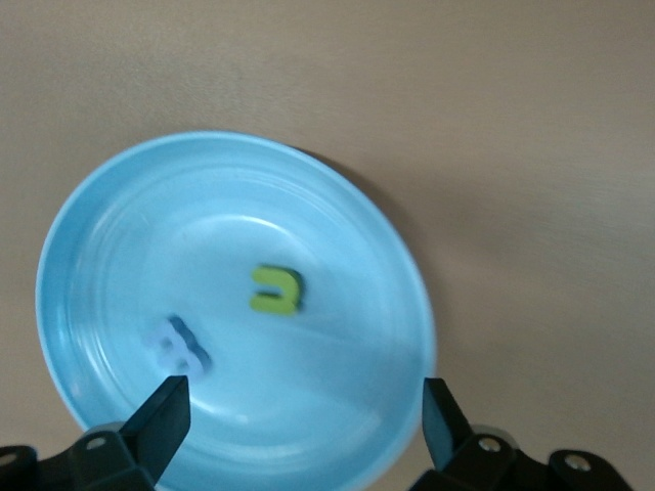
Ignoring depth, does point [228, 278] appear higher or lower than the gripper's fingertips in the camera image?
higher
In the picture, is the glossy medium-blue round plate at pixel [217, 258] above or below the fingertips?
above
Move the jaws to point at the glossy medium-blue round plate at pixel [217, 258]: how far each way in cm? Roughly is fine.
left by 5 cm / up by 5 cm
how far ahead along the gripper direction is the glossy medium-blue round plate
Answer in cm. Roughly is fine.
4 cm
